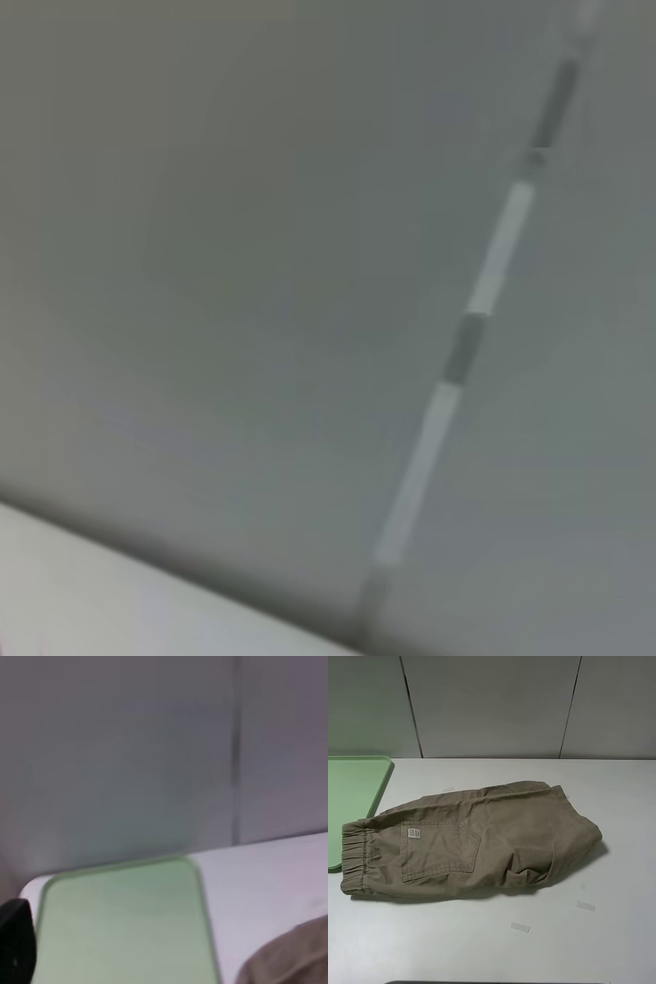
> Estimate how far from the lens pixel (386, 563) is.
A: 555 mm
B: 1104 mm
A
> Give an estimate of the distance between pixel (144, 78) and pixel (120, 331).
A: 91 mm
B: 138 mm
B
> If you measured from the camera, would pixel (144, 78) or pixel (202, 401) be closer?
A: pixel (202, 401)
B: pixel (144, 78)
B
